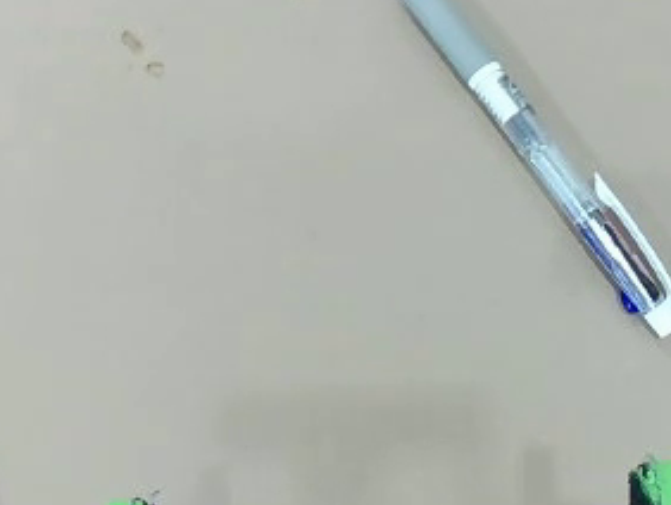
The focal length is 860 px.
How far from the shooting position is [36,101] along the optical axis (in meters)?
0.282

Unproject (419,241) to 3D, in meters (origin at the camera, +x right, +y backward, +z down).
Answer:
(0.025, -0.251, -0.003)

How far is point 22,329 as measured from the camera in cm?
27.2

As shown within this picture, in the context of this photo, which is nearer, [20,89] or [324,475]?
[324,475]

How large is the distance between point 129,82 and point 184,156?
0.034 m

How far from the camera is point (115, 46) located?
27.8cm

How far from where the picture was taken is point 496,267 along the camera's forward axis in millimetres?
246

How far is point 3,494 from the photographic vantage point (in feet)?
0.875

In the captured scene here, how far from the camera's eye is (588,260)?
9.50 inches

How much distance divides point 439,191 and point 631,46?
0.244ft

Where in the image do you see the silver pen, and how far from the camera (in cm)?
(536,144), 24.1 cm

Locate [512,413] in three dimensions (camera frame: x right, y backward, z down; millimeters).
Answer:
(51, -240, 46)

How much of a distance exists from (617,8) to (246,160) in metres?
0.124

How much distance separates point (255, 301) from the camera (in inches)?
10.17

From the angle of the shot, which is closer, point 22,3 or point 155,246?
point 155,246

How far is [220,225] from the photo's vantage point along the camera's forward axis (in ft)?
0.864

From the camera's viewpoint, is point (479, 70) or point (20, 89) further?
point (20, 89)

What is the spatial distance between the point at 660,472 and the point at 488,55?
0.149m
